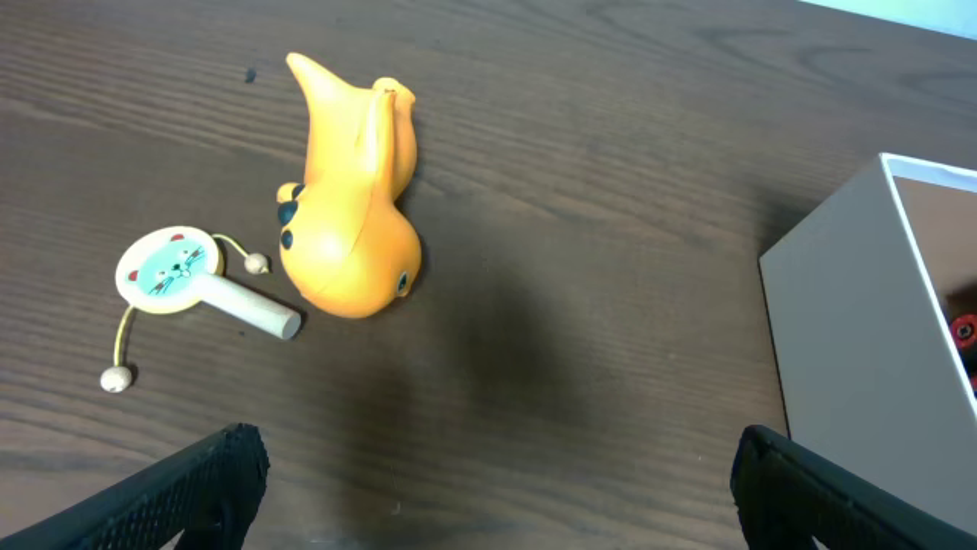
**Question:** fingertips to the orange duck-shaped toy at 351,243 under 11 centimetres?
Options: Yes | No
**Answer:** No

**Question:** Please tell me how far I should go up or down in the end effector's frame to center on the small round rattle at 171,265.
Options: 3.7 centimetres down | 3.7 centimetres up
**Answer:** 3.7 centimetres down

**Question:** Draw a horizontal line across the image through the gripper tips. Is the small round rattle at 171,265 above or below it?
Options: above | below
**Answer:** above

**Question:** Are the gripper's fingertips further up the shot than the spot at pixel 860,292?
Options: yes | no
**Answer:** no

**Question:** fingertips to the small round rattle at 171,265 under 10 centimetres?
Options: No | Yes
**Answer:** No

